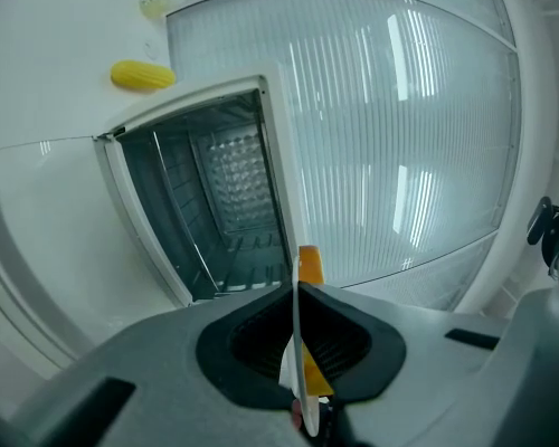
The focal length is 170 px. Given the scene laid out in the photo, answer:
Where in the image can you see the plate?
(295,344)

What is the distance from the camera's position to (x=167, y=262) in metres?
0.265

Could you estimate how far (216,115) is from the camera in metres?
0.217

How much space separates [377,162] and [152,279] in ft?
2.007

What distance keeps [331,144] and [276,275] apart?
36.0 cm

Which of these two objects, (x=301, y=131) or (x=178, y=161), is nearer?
(x=178, y=161)

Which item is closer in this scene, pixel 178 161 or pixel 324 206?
pixel 178 161

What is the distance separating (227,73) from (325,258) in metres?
0.615

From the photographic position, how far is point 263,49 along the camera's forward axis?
11.17 inches

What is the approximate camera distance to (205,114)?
0.196 metres

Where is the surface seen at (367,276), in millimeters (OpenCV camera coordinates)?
(380, 242, 684)

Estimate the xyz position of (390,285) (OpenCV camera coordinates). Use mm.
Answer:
(538, 321, 727)

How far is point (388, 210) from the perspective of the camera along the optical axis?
20.59 inches

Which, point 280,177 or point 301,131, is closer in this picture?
point 280,177

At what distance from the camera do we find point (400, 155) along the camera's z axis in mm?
424

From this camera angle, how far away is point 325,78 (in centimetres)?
32.2

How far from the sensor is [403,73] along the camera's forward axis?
11.43 inches

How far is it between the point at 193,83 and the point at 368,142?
0.453m
